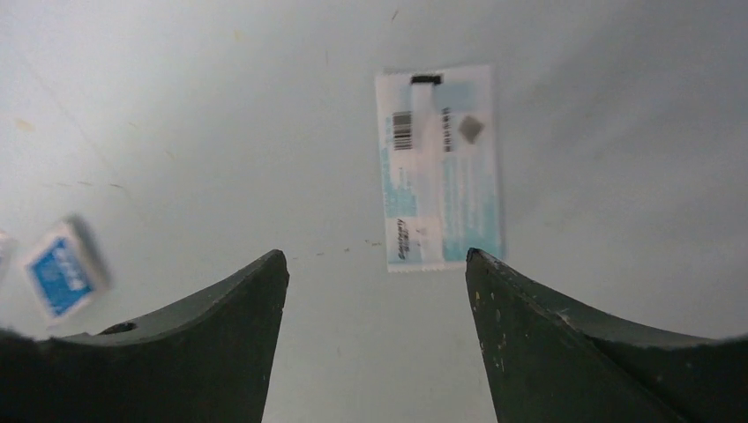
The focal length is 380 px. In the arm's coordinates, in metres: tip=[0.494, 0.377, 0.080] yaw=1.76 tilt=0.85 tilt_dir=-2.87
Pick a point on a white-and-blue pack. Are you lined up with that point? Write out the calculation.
White-and-blue pack: at (435, 105)
Spot straight below the gripper: (386, 240)
Offset right in the image ~ 0.026 m
Offset up in the image ~ 0.070 m
Image right, in the arm's axes = (cos(yaw), sin(yaw)) = (cos(1.76), sin(1.76)) = (-0.188, 0.982)
Image up, in the arm's axes = (-sin(yaw), cos(yaw)) = (-0.982, -0.188)
Move = offset right * image right + offset up * image up = 0.026 * (-0.188, 0.982) + 0.070 * (-0.982, -0.188) = (-0.074, 0.012) m
Target = tip + move = (0.494, 0.377) + (-0.074, 0.012) = (0.420, 0.389) m
Distance to move = sqrt((-0.074)**2 + 0.012**2) = 0.075 m
Lined up (within 0.02 m)? 0.075 >= 0.02, so no
